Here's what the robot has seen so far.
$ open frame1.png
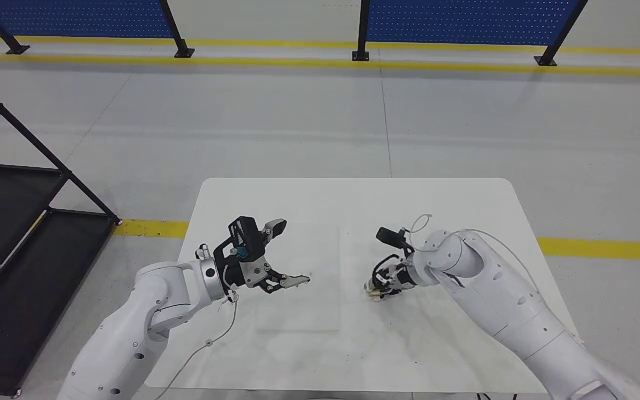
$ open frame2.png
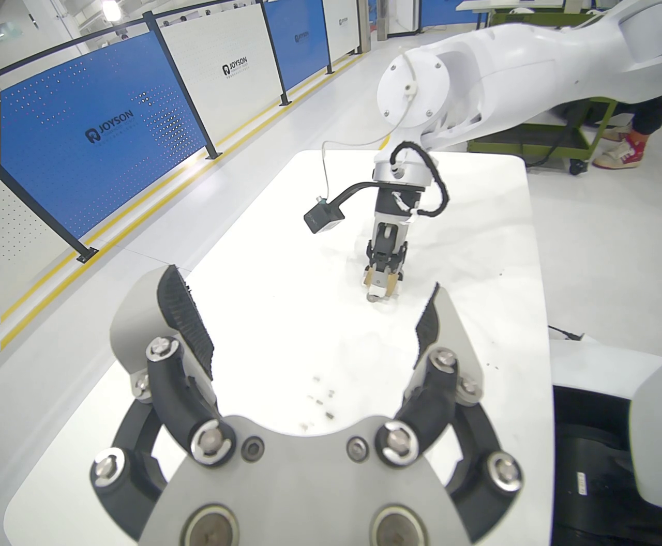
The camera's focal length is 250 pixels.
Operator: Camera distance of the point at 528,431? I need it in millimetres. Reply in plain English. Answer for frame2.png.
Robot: Along the camera's viewing axis, the point at 528,431 is 243 mm out.
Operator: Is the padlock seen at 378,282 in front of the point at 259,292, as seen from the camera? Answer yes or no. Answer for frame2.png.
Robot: yes
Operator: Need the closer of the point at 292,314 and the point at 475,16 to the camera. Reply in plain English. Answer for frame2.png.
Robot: In the comparison between the point at 292,314 and the point at 475,16, the closer to the camera is the point at 292,314.
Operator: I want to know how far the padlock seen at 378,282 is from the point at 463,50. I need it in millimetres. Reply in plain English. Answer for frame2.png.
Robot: Going straight from the padlock seen at 378,282 to the point at 463,50 covers 271 mm.
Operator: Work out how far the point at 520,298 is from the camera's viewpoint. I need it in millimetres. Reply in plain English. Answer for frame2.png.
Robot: In camera coordinates, the point at 520,298 has a depth of 338 mm.
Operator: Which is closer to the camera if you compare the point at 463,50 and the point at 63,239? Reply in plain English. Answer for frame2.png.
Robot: In the comparison between the point at 463,50 and the point at 63,239, the closer to the camera is the point at 463,50.
